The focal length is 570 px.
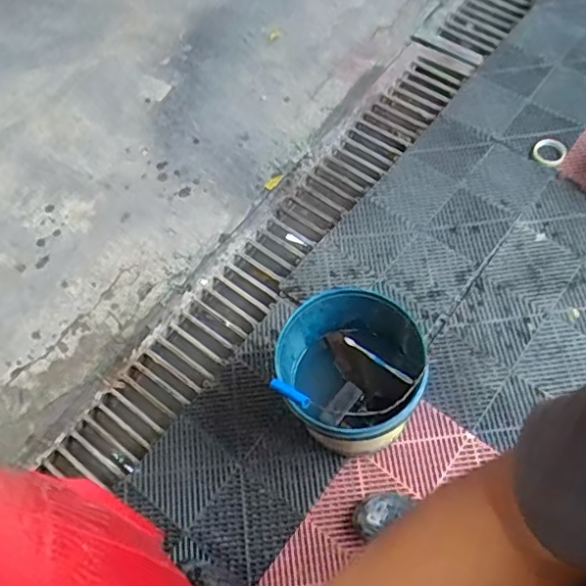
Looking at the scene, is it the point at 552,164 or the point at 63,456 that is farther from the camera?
the point at 552,164

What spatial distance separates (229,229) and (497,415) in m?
0.95

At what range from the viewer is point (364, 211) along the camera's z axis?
1.78 m

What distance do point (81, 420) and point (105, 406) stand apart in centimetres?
6.9

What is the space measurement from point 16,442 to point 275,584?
765 mm

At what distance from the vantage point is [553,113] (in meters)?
1.94

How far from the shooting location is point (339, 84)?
2.22 meters

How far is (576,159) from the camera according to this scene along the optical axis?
1868mm

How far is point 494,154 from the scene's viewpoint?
6.096ft

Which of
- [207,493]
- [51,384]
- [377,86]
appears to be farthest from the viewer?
[377,86]

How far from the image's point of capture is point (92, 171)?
191.0 cm

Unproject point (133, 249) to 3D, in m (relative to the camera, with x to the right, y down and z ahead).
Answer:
(-0.493, -0.135, 1.777)

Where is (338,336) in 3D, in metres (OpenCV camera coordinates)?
(0.109, 0.104, 1.366)

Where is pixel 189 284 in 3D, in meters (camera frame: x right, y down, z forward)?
(-0.306, -0.025, 1.695)

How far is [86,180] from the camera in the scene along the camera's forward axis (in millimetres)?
1899

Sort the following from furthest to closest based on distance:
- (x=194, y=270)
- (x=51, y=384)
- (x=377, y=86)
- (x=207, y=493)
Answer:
(x=377, y=86)
(x=194, y=270)
(x=51, y=384)
(x=207, y=493)

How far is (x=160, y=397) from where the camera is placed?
1.54 metres

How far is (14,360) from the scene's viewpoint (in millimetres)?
1578

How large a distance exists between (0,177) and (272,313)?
1.06 m

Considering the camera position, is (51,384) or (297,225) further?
(297,225)

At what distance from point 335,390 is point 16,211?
49.26 inches

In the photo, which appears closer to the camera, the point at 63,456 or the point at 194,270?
the point at 63,456

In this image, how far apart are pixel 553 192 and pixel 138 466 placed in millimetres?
1456
